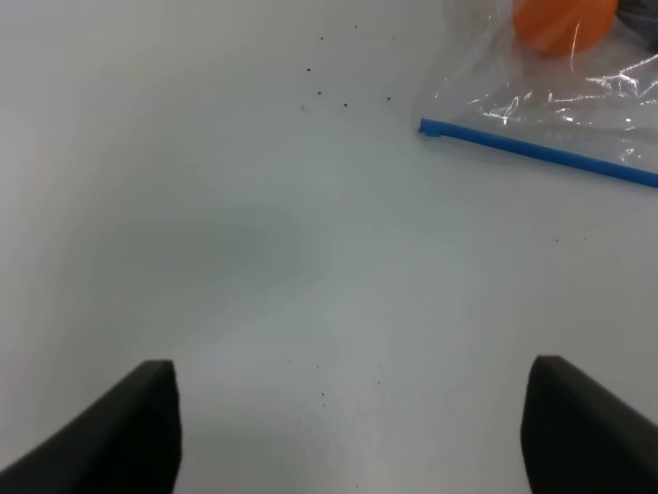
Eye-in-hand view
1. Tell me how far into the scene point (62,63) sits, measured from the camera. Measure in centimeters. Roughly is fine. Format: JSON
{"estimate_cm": 35}
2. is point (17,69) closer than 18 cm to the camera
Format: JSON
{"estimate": false}
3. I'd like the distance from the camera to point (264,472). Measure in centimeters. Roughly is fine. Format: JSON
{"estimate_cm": 31}
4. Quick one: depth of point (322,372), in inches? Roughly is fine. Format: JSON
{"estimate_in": 12}
